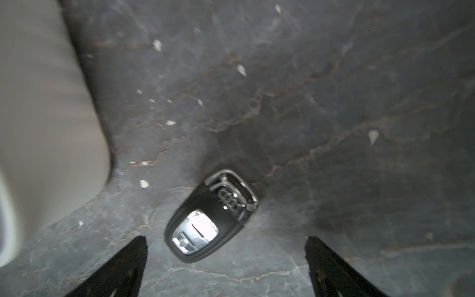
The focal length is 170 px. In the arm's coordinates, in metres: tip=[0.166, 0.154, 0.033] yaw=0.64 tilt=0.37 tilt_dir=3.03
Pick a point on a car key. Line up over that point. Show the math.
Car key: at (218, 208)
Spot straight below the gripper: (234, 229)
Offset right in the image ≈ -0.010 m
Offset up in the image ≈ 0.011 m
Image right, in the arm's axes = (cos(yaw), sin(yaw)) = (cos(0.64), sin(0.64)) = (0.802, 0.597)
Image up, in the arm's axes = (-sin(yaw), cos(yaw)) = (-0.597, 0.802)
Move = offset right × image right + offset up × image up = -0.010 × (0.802, 0.597) + 0.011 × (-0.597, 0.802) = (-0.015, 0.003) m
Goal = tip + move = (0.166, 0.154) + (-0.015, 0.003) = (0.151, 0.157) m
Length of the move = √((-0.015)² + 0.003²) = 0.015 m
Already lined up (within 0.02 m)? 0.015 < 0.02, so yes
